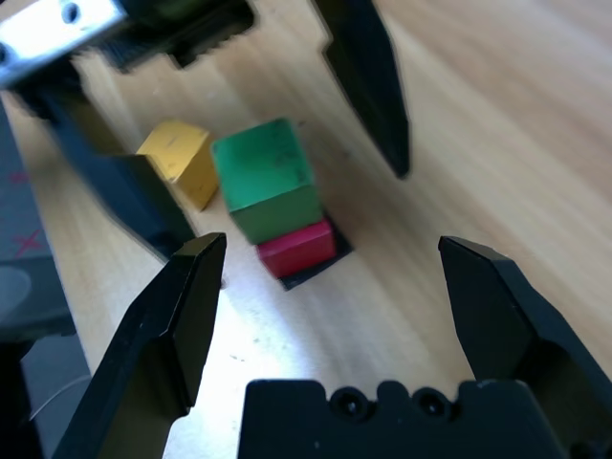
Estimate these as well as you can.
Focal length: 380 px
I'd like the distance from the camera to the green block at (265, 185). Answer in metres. 0.167 m.
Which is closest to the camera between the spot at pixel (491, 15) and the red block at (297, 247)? I'd say the red block at (297, 247).
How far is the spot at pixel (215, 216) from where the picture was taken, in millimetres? Looks like 258 mm.
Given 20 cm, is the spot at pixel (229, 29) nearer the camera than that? yes
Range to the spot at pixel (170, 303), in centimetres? Roughly 8.7 cm.
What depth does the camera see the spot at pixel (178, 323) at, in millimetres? The camera is 83 mm from the spot at pixel (178, 323).
